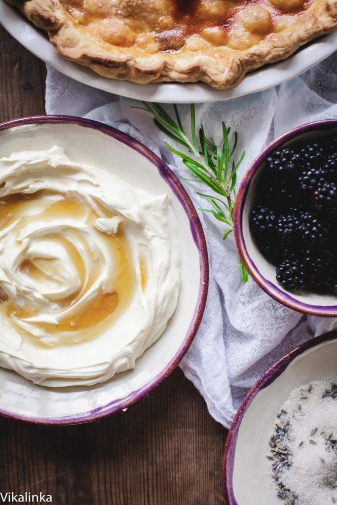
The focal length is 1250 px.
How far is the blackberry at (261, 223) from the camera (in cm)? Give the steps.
Edge pixels: (259, 205), (259, 237)
True size ≈ 2.2 cm
Apparent size = 237 - 205 = 32 px
Depth = focal length * true size / apparent size = 1250 * 2.2 / 32 = 85.9 cm
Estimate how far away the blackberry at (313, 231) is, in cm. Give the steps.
Edge pixels: (308, 212), (308, 246)
True size ≈ 2.3 cm
Apparent size = 246 - 212 = 34 px
Depth = focal length * true size / apparent size = 1250 * 2.3 / 34 = 84.6 cm
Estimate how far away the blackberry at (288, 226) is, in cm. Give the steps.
Edge pixels: (290, 210), (286, 247)
True size ≈ 2.6 cm
Apparent size = sqrt((290 - 286)^2 + (247 - 210)^2) = 37 px
Depth = focal length * true size / apparent size = 1250 * 2.6 / 37 = 87.8 cm
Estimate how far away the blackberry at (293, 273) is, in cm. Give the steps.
Edge pixels: (291, 260), (291, 291)
True size ≈ 2.2 cm
Apparent size = 291 - 260 = 31 px
Depth = focal length * true size / apparent size = 1250 * 2.2 / 31 = 88.7 cm
